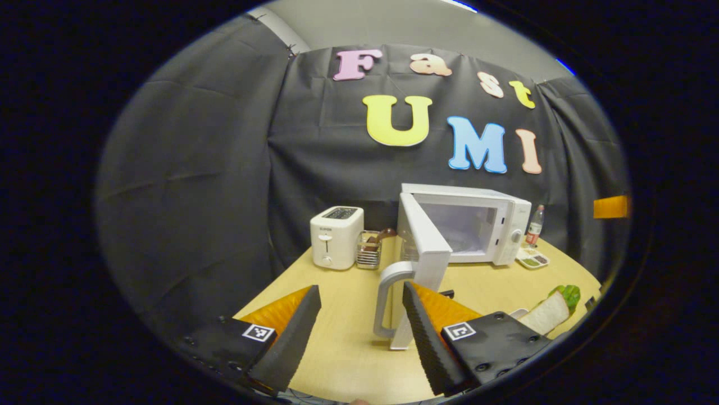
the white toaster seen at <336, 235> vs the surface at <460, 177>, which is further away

The surface at <460, 177>

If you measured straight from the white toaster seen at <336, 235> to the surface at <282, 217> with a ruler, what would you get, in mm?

Roughly 542 mm

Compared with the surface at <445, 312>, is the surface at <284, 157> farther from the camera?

Yes

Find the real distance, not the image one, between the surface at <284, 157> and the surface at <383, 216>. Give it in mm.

Roughly 604 mm

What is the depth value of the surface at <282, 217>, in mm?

Roughly 912 mm

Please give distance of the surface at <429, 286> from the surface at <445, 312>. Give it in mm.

Roughly 75 mm

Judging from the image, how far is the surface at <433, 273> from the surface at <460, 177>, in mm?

Roughly 810 mm

